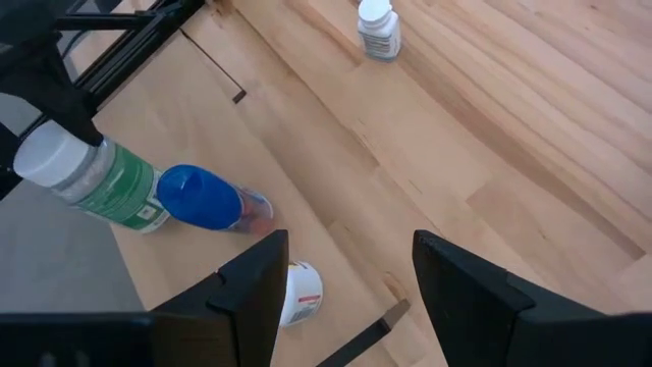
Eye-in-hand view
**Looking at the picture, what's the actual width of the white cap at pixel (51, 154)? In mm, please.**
About 42 millimeters.

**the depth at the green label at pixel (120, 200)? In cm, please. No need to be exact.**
Roughly 28 centimeters from the viewpoint.

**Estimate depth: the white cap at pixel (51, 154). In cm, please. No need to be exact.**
About 23 centimeters from the camera.

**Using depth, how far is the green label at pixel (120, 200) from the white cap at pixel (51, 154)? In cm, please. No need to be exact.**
They're about 6 centimeters apart.

